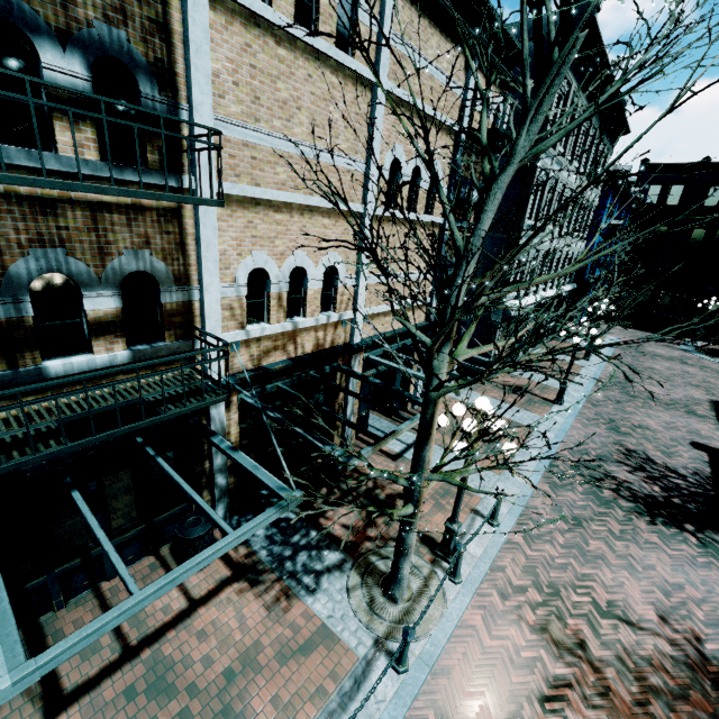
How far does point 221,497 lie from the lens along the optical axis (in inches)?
294

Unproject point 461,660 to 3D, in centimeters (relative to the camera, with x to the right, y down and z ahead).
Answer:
(166, 491, 587)

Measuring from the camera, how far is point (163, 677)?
518 cm

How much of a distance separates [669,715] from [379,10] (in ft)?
42.9

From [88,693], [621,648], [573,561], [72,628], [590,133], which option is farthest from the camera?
[590,133]

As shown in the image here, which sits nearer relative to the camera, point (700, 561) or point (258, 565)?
point (258, 565)

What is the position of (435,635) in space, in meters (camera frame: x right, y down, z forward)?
(1.27, 4.64, 6.04)

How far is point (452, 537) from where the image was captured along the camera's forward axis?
7262mm

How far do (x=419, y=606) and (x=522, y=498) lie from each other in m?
4.45

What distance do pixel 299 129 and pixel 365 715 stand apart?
929 centimetres

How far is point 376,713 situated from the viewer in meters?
5.01

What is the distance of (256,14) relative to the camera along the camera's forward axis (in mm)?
5340

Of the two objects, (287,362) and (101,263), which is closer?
(101,263)

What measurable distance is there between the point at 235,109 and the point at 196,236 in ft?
6.68

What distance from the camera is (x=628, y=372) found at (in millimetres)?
20594

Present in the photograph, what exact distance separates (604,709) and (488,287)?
6.66m

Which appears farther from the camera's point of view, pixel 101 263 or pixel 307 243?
pixel 307 243

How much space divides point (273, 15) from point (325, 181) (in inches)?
99.3

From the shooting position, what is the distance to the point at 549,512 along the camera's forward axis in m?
9.27

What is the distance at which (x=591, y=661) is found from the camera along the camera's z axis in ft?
19.8

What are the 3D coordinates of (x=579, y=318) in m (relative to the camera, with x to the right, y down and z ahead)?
(19.02, -3.55, 31.12)

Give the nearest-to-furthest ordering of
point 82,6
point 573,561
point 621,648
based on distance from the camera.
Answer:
point 82,6
point 621,648
point 573,561

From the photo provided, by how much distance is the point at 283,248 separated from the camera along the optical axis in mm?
7008
